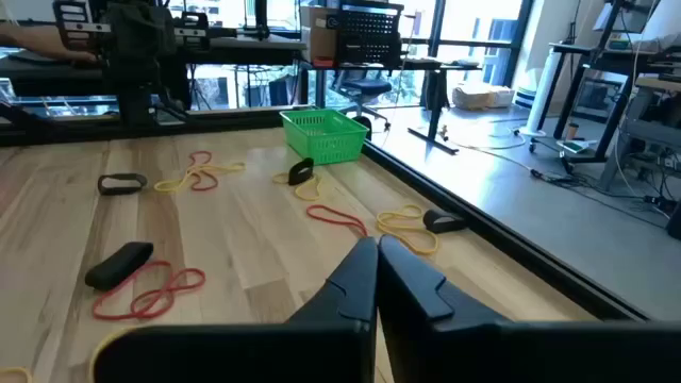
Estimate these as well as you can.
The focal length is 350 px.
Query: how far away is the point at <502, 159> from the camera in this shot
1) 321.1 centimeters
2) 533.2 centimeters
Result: 1) 321.1 centimeters
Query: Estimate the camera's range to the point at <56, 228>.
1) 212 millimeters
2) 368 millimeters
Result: 2) 368 millimeters
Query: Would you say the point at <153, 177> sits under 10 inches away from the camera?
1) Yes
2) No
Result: 2) No
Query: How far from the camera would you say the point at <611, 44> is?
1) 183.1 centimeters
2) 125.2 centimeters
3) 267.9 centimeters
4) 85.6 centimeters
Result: 3) 267.9 centimeters
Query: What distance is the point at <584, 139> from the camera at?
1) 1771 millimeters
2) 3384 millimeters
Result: 2) 3384 millimeters
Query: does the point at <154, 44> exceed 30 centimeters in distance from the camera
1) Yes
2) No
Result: 1) Yes
